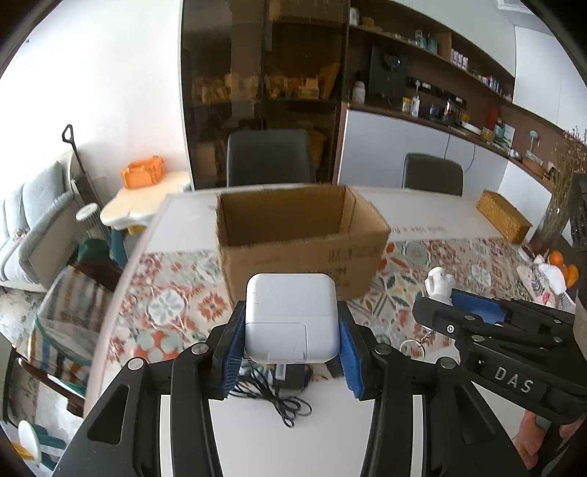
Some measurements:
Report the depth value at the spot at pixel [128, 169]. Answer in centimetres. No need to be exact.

The depth is 117 cm.

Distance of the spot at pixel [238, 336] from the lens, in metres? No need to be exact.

That's 0.09 m.

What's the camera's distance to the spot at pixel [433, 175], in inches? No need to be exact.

The spot at pixel [433, 175] sits about 30 in away.

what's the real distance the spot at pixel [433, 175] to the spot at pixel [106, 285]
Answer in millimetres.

Straight line: 1166 mm.

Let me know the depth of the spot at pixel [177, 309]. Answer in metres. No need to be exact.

It's roughly 0.36 m from the lens.

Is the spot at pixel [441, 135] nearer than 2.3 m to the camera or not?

Yes.

